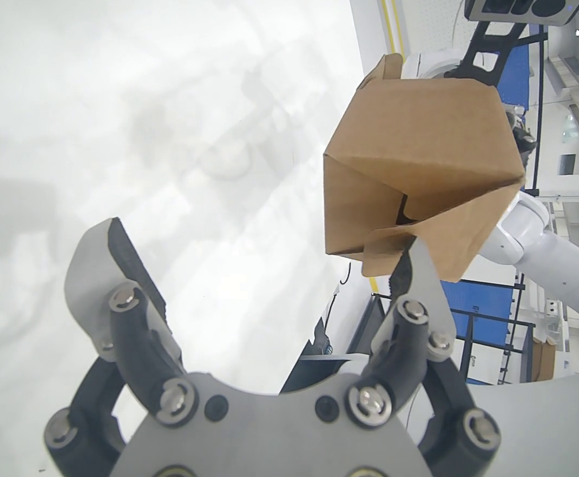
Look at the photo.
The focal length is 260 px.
Prompt: What is the depth value of point [204, 45] (mm)?
Response: 256

Prompt: What's the depth to point [307, 190] (mm)?
Response: 442

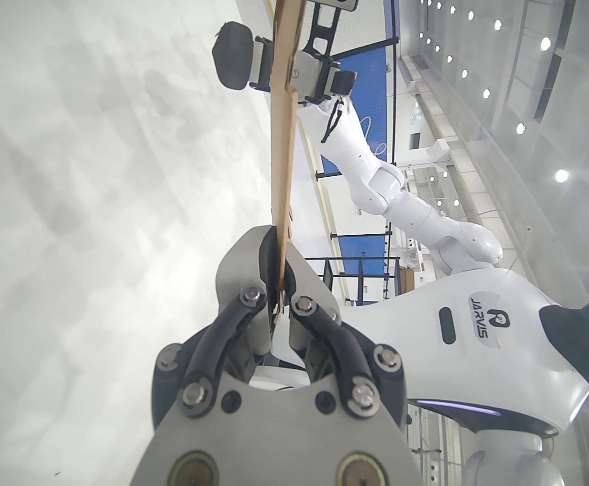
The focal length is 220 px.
Prompt: What is the depth value of point [205, 95] (mm)?
Response: 376

Prompt: What's the depth to point [83, 257] (mm)?
Response: 207

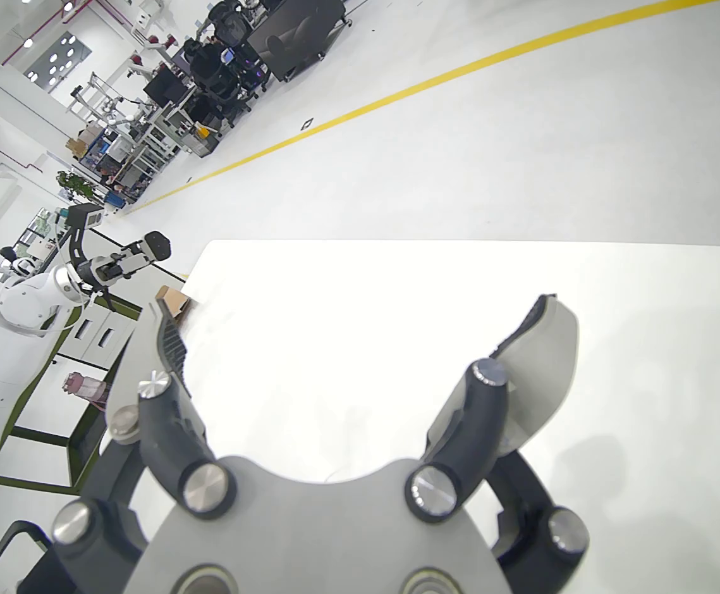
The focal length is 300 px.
Prompt: What is the depth value of point [407, 139] (mm)?
Response: 1584

Prompt: What's the depth to point [10, 176] (mm)?
Response: 3772

